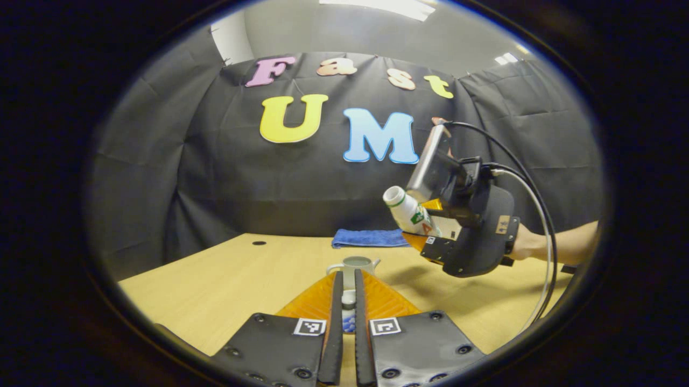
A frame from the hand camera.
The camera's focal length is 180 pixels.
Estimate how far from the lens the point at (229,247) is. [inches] 21.6 inches, roughly.
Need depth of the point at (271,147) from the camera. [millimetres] The depth is 724 millimetres.
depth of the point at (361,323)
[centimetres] Its depth is about 6.7 centimetres.
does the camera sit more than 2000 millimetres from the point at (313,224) No.
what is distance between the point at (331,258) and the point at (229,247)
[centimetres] Estimated: 41.8 centimetres.
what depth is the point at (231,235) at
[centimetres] Depth: 73.8 centimetres.
